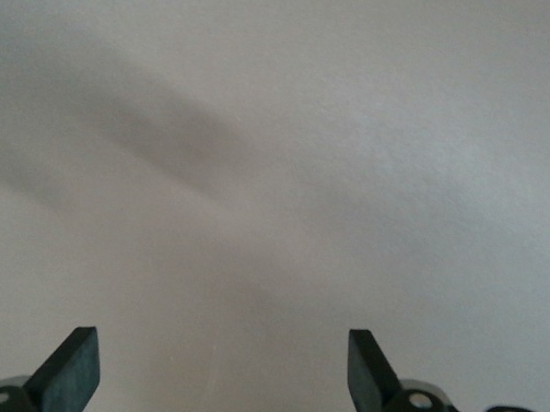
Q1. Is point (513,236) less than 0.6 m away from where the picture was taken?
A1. yes

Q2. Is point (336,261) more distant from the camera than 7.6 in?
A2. yes

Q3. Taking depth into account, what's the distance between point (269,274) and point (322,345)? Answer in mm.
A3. 68 mm

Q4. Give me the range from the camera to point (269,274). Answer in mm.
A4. 267 mm

